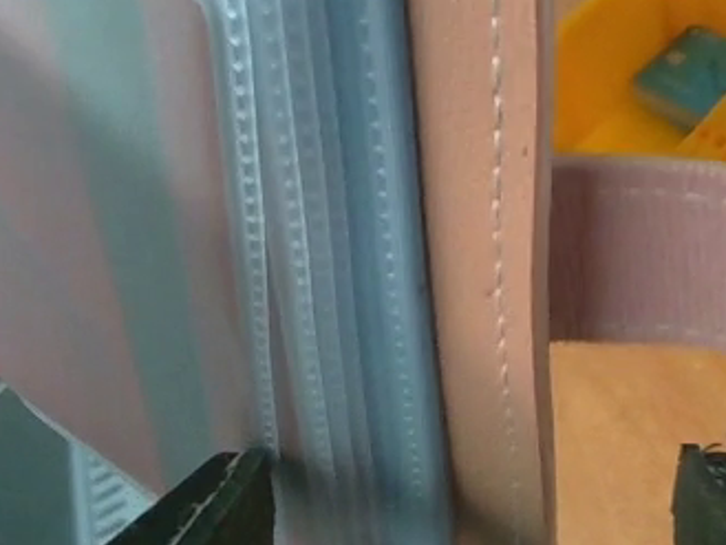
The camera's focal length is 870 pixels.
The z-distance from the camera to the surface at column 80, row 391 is 16.5 centimetres.
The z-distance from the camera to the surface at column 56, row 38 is 11.3 centimetres.
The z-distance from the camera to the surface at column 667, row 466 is 38.9 centimetres.
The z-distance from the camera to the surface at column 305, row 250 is 9.8 centimetres.
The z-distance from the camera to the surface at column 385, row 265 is 10.0 centimetres.
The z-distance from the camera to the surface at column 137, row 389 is 14.4 centimetres.
